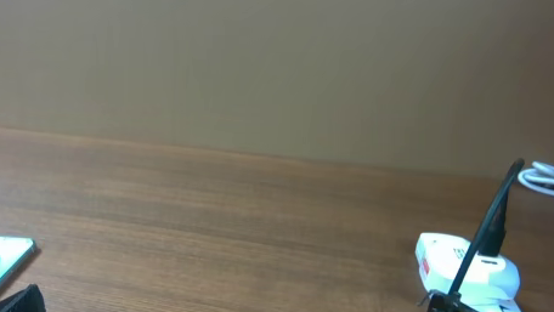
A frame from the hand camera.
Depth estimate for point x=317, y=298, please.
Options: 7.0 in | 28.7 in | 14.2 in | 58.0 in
14.2 in
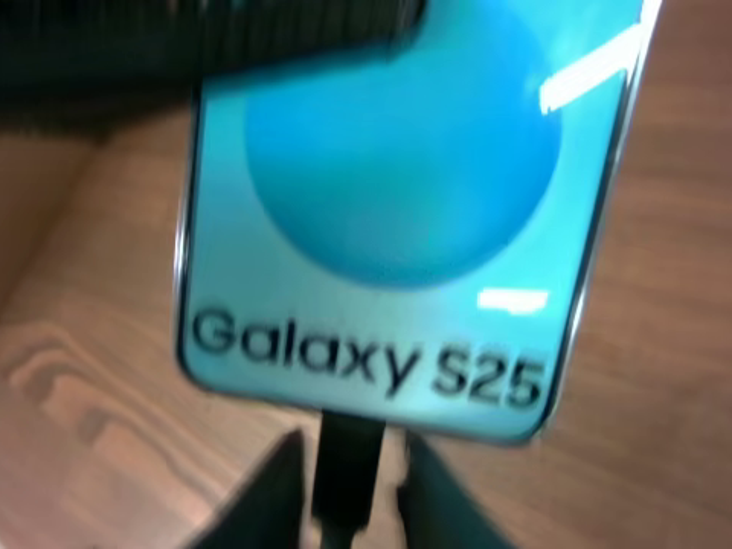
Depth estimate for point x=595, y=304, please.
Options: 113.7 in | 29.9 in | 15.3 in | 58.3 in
15.3 in
